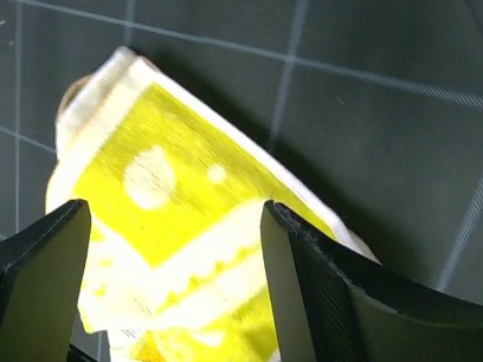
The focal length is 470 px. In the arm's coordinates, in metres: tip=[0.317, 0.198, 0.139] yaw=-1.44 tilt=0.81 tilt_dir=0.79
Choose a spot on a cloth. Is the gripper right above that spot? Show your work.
Cloth: at (175, 185)
Spot straight below the gripper: (301, 138)
Gap right in the picture ≈ -0.064 m
Gap up in the picture ≈ -0.031 m
Picture right, in the arm's axes = (cos(yaw), sin(yaw)) = (cos(-1.44), sin(-1.44)) = (0.130, -0.991)
Picture up, in the arm's axes = (-sin(yaw), cos(yaw)) = (0.991, 0.130)
Move = gap right × picture right + gap up × picture up = -0.064 × (0.130, -0.991) + (-0.031) × (0.991, 0.130) = (-0.039, 0.059) m
New position = tip + move = (0.317, 0.198) + (-0.039, 0.059) = (0.278, 0.257) m
Distance to move = √((-0.039)² + 0.059²) = 0.071 m
Lined up (within 0.02 m)? 0.071 ≥ 0.02, so no
